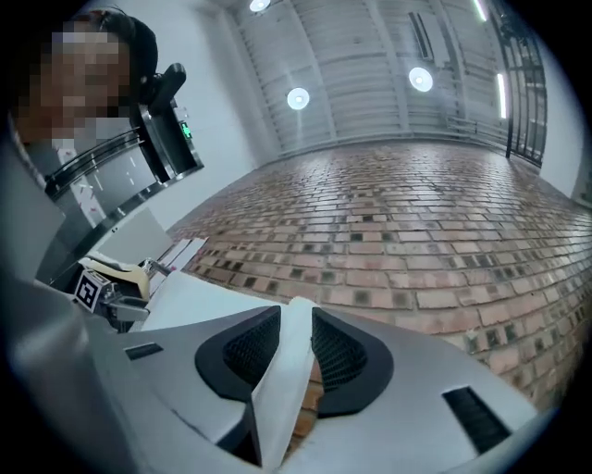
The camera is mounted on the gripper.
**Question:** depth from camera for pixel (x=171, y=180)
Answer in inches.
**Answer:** 63.5

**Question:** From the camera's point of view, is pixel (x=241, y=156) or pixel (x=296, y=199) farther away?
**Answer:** pixel (x=241, y=156)

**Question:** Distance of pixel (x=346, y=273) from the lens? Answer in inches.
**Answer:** 15.5

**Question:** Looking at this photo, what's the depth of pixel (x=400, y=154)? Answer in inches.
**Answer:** 50.7

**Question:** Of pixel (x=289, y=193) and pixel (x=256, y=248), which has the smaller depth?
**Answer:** pixel (x=256, y=248)

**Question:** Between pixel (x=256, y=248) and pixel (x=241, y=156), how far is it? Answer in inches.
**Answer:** 127.8

